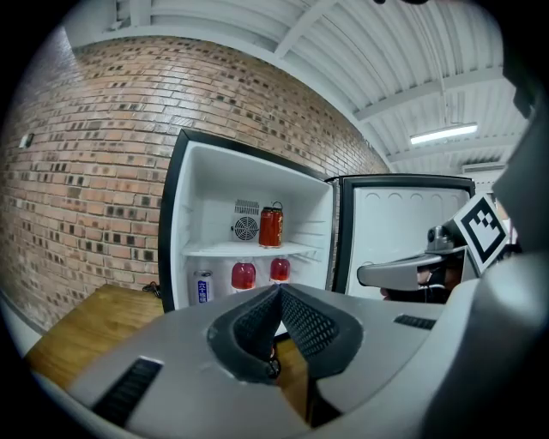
distance from camera to the spot at pixel (x=209, y=190) (centimetres)? 37.6 centimeters.
The spot at pixel (x=202, y=259) or the spot at pixel (x=372, y=119): which one is farther away from the camera? The spot at pixel (x=372, y=119).
Camera-to-spot at pixel (x=328, y=221) range (centimetres)? 36.3 centimeters.
Please determine how far apart the spot at pixel (x=209, y=190) and the spot at pixel (x=328, y=221) are. Use centimetres. 37.3 centimeters.
Based on this photo, what's the distance between the spot at pixel (x=244, y=106) and the spot at pixel (x=280, y=269) (centimetres)? 88.6 centimeters.
